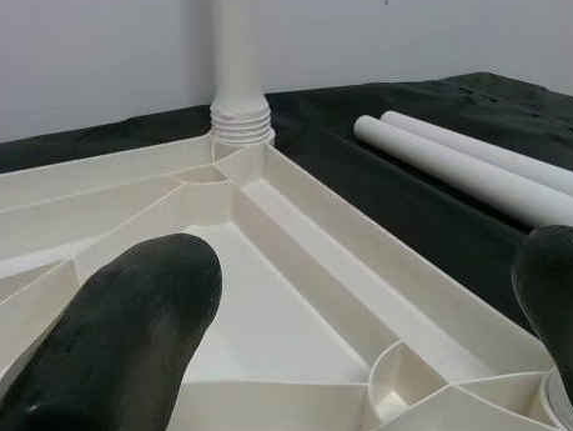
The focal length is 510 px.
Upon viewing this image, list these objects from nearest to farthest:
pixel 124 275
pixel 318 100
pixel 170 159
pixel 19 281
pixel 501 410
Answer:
pixel 124 275 < pixel 501 410 < pixel 19 281 < pixel 170 159 < pixel 318 100

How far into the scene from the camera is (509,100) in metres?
0.61

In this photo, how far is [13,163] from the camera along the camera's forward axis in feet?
1.35

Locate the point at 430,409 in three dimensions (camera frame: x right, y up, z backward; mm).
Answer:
(59, -79, -203)

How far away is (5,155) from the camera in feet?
1.38

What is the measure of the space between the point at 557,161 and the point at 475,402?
331 millimetres

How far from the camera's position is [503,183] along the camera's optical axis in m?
0.36

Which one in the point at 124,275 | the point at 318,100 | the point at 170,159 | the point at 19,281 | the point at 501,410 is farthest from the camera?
the point at 318,100

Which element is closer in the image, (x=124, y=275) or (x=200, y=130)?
(x=124, y=275)

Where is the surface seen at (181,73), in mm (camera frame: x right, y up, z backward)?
(-99, 137, -499)

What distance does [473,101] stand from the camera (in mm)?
599

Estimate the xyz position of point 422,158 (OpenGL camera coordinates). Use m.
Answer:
(0.113, 0.048, -0.414)

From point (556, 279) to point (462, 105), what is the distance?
1.793ft

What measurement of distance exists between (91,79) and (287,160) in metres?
0.22

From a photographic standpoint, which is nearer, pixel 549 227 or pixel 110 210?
pixel 549 227

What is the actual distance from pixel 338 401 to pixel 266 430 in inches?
1.30

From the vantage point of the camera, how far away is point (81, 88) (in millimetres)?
465

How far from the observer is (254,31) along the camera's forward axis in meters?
0.41

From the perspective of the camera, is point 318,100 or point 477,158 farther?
point 318,100

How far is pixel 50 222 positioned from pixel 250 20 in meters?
0.22

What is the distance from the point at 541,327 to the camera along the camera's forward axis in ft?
0.30

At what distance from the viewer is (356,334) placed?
0.842 feet

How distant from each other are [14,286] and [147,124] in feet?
0.75
